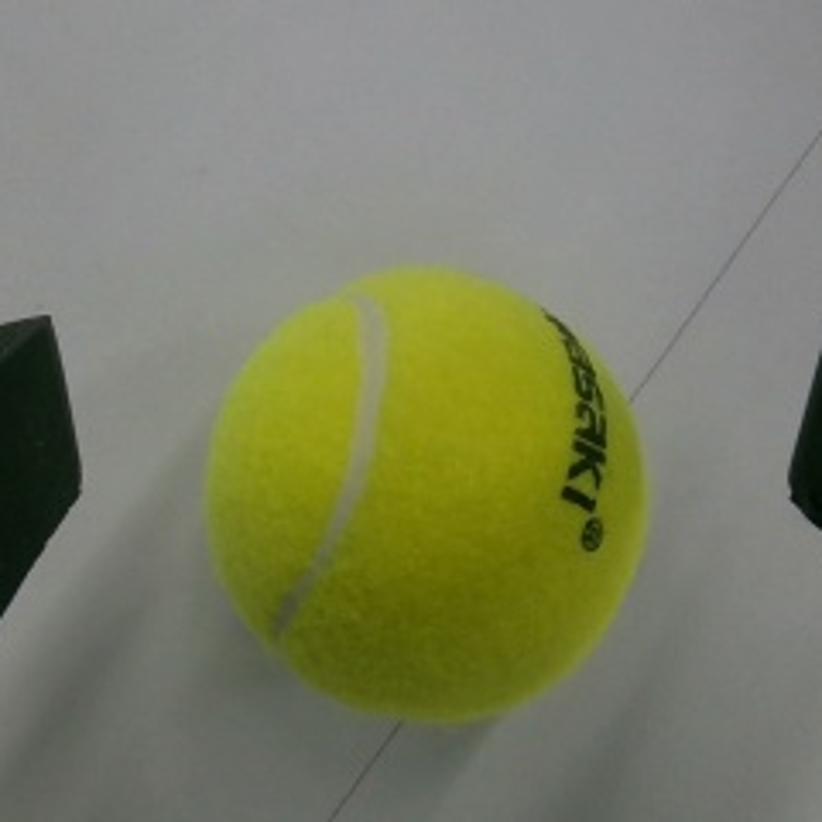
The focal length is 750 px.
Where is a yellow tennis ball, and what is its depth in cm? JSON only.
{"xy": [429, 494], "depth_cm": 8.3}
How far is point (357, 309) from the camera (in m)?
0.09
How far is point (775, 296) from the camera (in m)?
0.17
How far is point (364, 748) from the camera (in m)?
0.14
